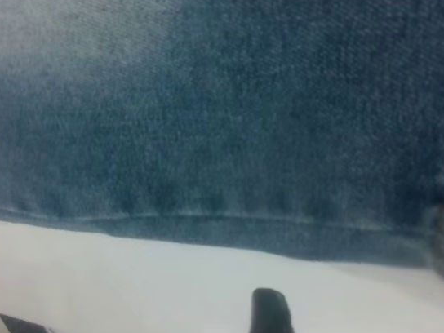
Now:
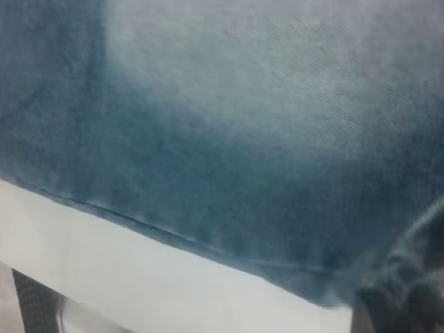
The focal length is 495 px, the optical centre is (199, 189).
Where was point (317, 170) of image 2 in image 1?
[94, 86]
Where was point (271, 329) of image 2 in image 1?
[137, 288]
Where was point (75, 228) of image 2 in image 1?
out of view
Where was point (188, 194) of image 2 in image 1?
out of view
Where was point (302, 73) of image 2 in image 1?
out of view
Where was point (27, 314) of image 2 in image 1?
out of view
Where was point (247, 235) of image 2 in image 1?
[61, 190]
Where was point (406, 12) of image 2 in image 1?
out of view
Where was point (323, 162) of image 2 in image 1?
[96, 73]
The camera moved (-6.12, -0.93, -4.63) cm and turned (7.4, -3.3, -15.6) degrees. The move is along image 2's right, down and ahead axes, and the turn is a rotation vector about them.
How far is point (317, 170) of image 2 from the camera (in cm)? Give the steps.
Match in image 1: (94, 86)
Lens distortion: small
Corrected for the turn = (94, 86) rotated by (-7.4, 3.3, 15.6) degrees = (147, 131)
Shift in x = 147 - 317 = -170 px
Pixels from centre = 147 - 199 = -52 px
Depth = (focal length * move right - pixels from centre * move ahead) / shift = (495 * (-6.12) - (-52) * (-4.63)) / (-170) = (-3029.4 - 240.76) / (-170) = -3270.16 / (-170) = 19.2 cm
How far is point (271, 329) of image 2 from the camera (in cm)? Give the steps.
Match in image 1: (137, 288)
Lens distortion: small
Corrected for the turn = (137, 288) rotated by (-7.4, 3.3, 15.6) degrees = (130, 338)
Shift in x = 130 - 271 = -141 px
Pixels from centre = 130 - 199 = -69 px
Depth = (focal length * move right - pixels from centre * move ahead) / shift = (495 * (-6.12) - (-69) * (-4.63)) / (-141) = (-3029.4 - 319.47) / (-141) = -3348.87 / (-141) = 23.8 cm
